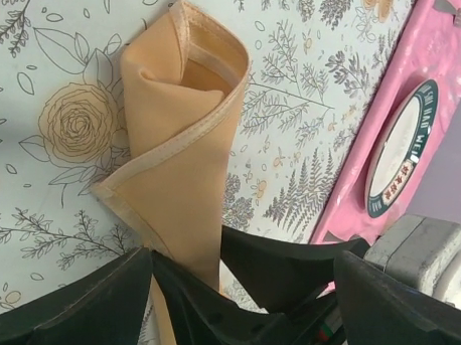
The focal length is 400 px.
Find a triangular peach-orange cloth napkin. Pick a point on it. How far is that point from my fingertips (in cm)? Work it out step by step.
Where the fingertips would meet: pixel (241, 258), depth ≈ 14.9 cm
Triangular peach-orange cloth napkin: pixel (184, 70), depth ≈ 20.5 cm
Forward = object depth - fingertip depth = 20.5 - 14.9 = 5.6 cm
Right of the fingertips ≈ -3.0 cm
Down from the fingertips ≈ -9.1 cm
Straight-line distance = √(forward² + right² + down²) = √(5.6² + (-3.0)² + (-9.1)²) = 11.1 cm
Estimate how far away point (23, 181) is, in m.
0.175
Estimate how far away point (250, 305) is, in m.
0.422
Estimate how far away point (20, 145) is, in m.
0.167
